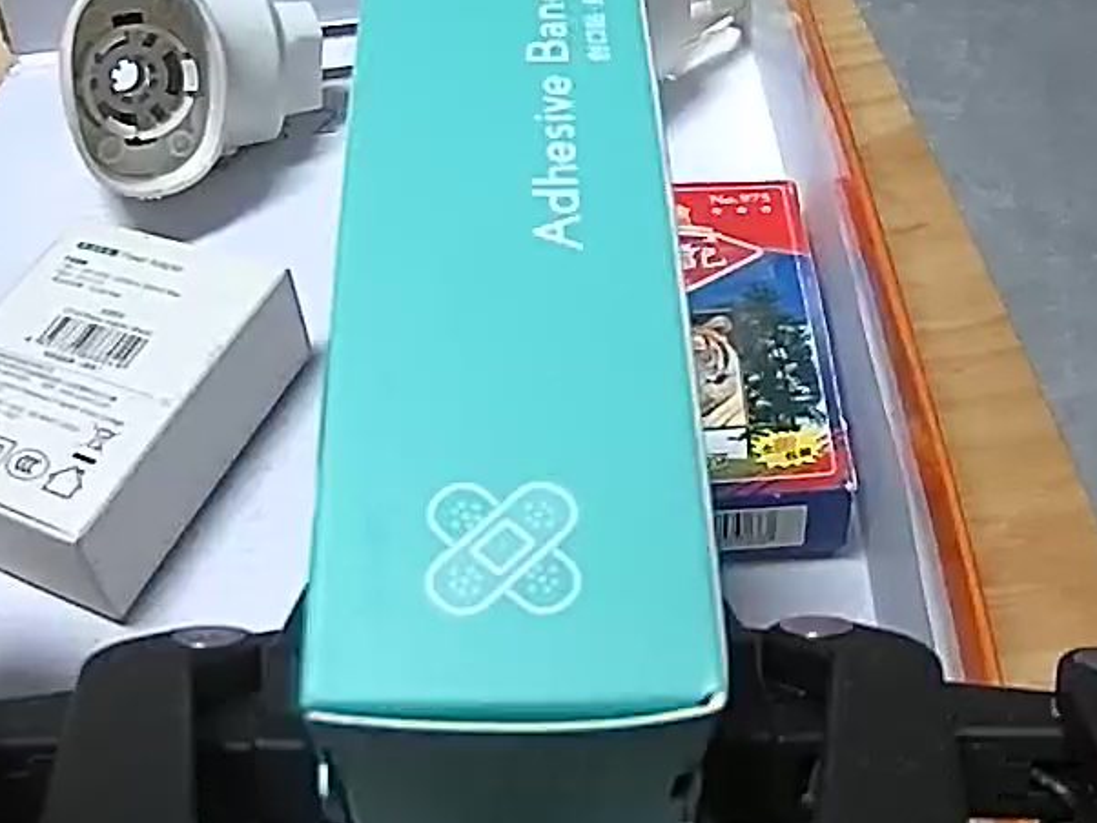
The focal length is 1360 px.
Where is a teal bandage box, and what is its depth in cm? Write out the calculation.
Position in the image: (518, 355)
Edge pixels: (321, 425), (696, 414)
Size in the image = sqrt((696 - 321)^2 + (425 - 414)^2) = 375 px
Actual size: about 2.7 cm
Depth = focal length * actual size / size in the image = 1360 * 2.7 / 375 = 9.8 cm
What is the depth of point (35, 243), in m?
0.331
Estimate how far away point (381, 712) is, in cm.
8.1
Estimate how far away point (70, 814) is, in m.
0.071
